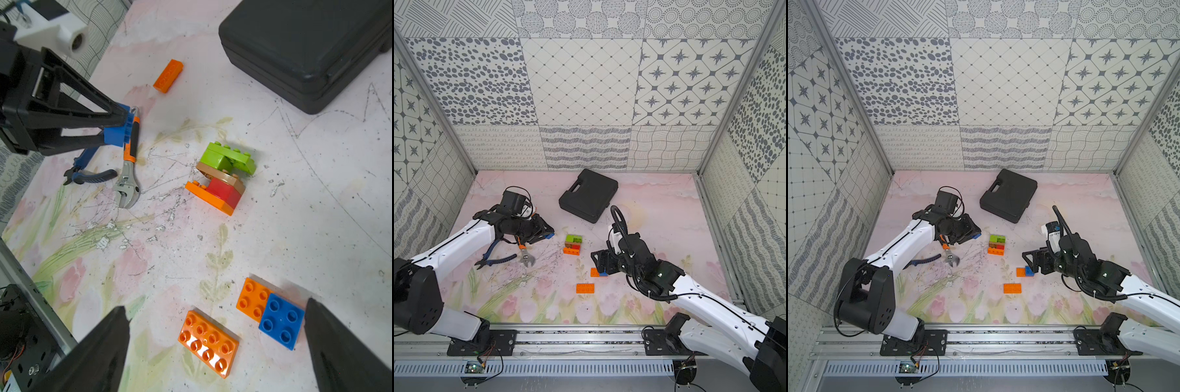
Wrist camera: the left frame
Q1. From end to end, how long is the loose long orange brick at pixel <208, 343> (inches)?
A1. Approx. 2.5in.

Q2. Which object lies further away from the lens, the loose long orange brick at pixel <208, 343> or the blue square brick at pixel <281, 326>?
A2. The loose long orange brick.

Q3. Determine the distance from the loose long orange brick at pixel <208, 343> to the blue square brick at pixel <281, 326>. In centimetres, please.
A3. Approx. 8.6cm.

